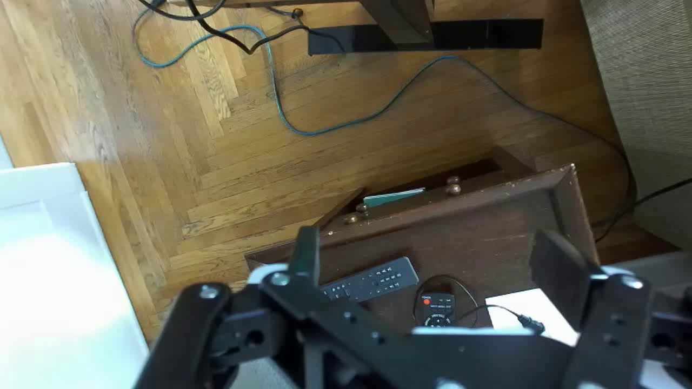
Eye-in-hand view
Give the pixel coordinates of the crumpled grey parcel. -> no crumpled grey parcel in view
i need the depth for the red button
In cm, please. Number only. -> 59.5
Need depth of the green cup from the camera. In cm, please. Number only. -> green cup not visible
